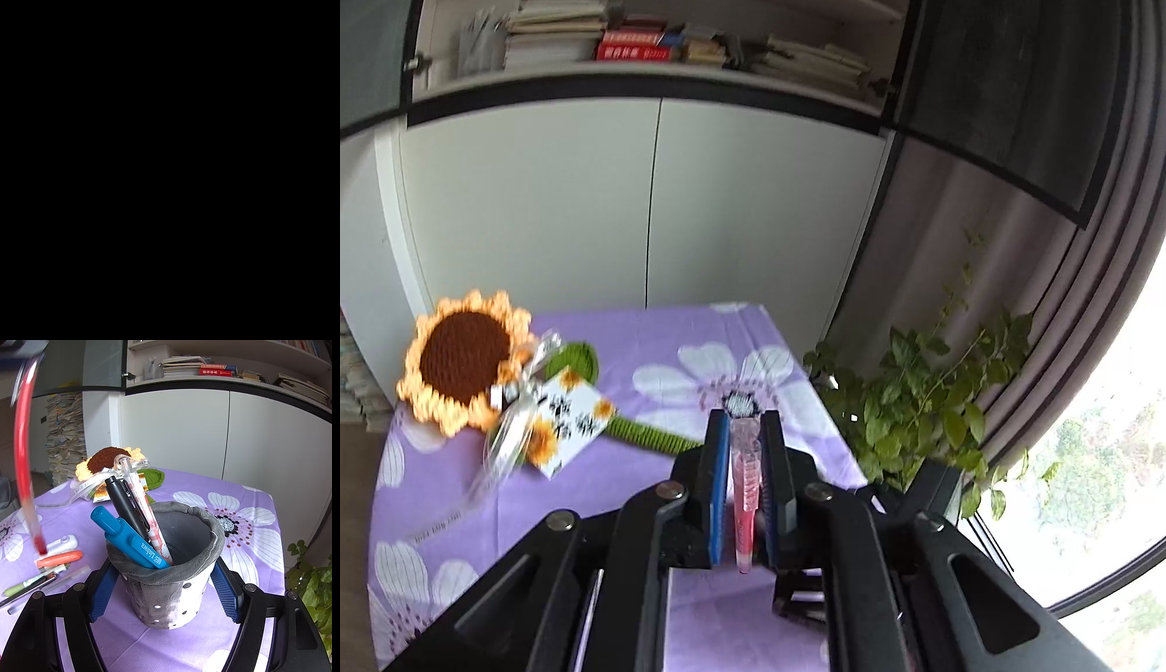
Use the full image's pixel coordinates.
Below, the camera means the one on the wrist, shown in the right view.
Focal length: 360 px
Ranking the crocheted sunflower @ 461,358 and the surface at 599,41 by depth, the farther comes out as the surface at 599,41.
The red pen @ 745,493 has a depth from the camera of 0.112 m.
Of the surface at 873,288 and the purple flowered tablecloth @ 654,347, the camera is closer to the purple flowered tablecloth @ 654,347.
